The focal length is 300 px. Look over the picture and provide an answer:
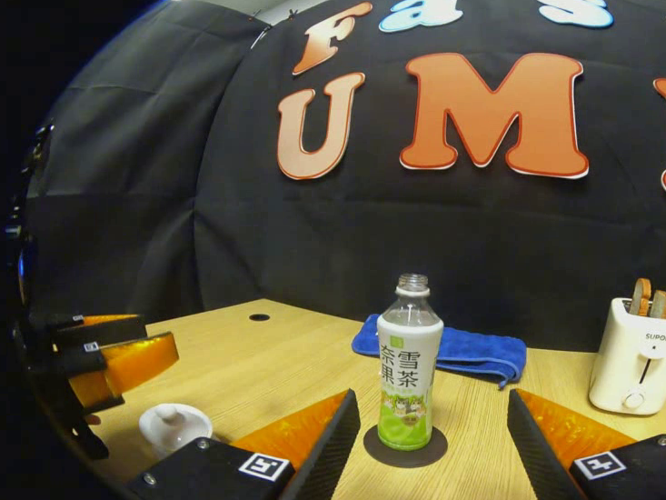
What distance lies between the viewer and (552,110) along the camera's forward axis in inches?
13.71

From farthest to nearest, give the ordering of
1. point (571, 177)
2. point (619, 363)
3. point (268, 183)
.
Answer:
point (268, 183) > point (571, 177) > point (619, 363)

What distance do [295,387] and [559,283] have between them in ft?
1.590

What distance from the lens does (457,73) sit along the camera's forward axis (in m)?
0.450

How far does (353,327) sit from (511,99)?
2.041 feet

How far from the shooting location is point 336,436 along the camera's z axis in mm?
101

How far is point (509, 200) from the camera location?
431mm

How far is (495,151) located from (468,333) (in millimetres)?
383

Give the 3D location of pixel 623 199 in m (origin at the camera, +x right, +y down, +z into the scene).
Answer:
(0.456, -0.112, 0.293)

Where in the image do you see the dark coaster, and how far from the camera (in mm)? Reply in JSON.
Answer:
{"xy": [406, 459], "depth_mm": 225}

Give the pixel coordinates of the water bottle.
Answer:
(408,362)

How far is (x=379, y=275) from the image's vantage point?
61.7 cm

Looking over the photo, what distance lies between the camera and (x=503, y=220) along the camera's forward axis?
44.2cm

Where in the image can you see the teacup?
[174, 427]

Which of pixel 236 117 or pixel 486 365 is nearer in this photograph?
pixel 486 365

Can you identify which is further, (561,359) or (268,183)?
(268,183)

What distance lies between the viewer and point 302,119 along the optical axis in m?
0.702

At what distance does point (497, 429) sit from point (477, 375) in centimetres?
14.7

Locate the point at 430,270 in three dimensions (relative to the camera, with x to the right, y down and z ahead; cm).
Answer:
(18.8, 4.5, 54.3)

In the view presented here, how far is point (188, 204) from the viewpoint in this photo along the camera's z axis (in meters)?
0.923
